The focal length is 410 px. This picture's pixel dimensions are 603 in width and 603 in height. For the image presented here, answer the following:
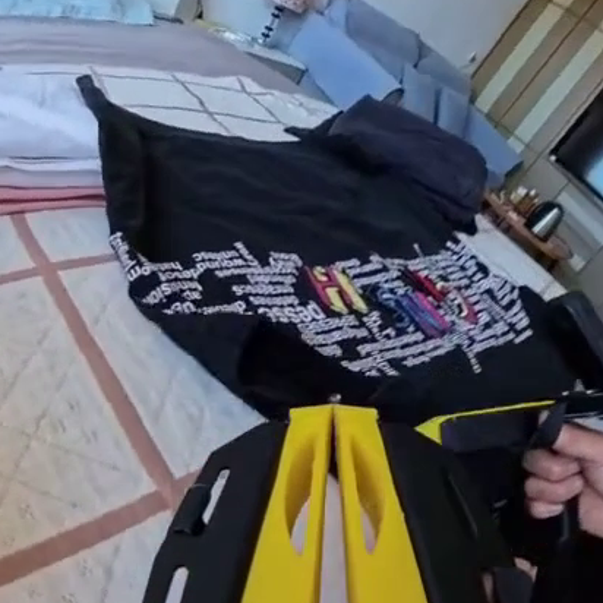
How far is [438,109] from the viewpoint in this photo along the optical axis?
287.4cm

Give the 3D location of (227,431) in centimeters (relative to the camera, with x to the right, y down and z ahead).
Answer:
(-4.2, 7.0, 21.9)

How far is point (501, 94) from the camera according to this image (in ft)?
10.968

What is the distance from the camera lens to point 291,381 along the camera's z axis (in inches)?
10.30

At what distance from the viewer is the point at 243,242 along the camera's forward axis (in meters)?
0.370

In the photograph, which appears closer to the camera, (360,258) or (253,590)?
(253,590)

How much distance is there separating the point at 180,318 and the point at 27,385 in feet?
0.328

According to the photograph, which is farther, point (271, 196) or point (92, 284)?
point (271, 196)

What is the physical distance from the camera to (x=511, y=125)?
10.899 ft

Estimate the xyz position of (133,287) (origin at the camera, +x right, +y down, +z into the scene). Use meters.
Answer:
(-0.109, -0.013, 0.261)

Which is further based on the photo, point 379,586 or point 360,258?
point 360,258

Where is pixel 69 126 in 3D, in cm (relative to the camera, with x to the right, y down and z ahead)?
(-20.0, -16.5, 32.5)

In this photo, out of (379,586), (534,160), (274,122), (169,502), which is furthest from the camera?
(534,160)

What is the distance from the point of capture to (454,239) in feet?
2.093

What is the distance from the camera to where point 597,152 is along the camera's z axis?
2.905 metres

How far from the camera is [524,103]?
3.219m

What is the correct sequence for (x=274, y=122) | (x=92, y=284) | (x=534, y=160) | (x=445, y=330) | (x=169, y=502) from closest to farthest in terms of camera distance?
1. (x=169, y=502)
2. (x=92, y=284)
3. (x=445, y=330)
4. (x=274, y=122)
5. (x=534, y=160)

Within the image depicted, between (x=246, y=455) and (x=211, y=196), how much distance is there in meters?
0.354

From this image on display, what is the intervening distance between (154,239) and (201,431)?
17.7 cm

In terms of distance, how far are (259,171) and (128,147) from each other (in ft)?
0.617

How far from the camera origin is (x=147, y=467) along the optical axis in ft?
0.599

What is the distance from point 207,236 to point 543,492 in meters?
0.333

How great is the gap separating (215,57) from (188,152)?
0.851 meters
